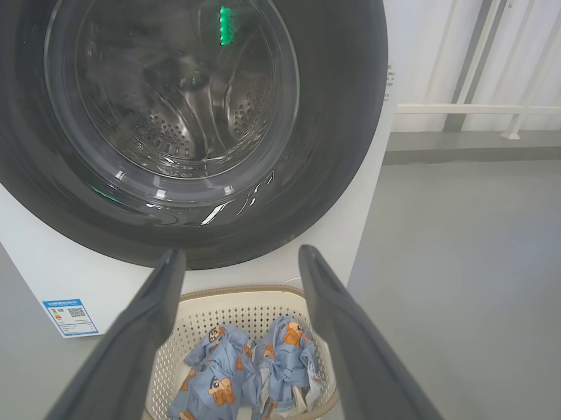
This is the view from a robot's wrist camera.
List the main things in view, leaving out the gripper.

washing machine, basket, clothes, label, railing

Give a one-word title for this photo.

Laundry

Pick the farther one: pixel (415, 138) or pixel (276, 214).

Pixel (415, 138)

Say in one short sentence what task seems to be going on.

The gripper seems to be moving clothes between a basket and a washing machine.

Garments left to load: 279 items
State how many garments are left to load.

279 items

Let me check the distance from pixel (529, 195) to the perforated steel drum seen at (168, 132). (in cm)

About 131.4 cm

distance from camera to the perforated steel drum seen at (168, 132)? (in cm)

About 39.8 cm

